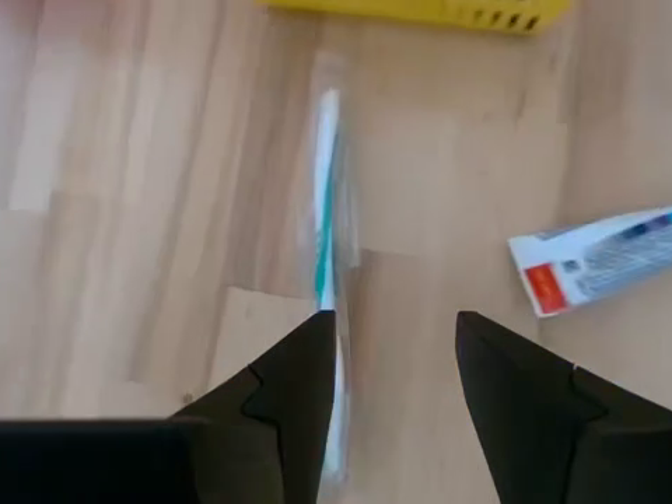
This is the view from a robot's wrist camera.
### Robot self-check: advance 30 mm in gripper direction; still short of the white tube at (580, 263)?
yes

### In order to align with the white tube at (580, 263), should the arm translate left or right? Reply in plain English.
The white tube at (580, 263) is positioned to the gripper's right.

